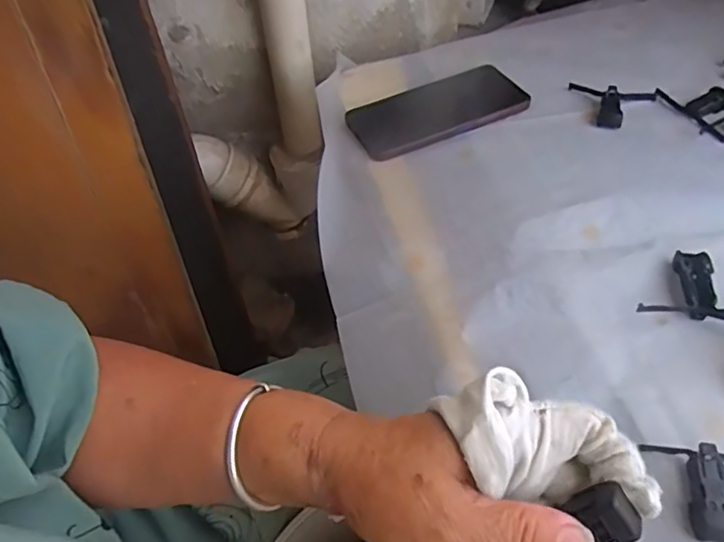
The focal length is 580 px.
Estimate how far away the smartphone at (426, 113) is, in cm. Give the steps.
Edge pixels: (357, 139), (517, 85)
Real size parallel to the image plane: about 16.1 cm
Size in pixels = sqrt((517 - 357)^2 + (139 - 85)^2) = 169 px
Distance from the camera = focal length * real size / size in pixels = 580 * 16.1 / 169 = 55.3 cm
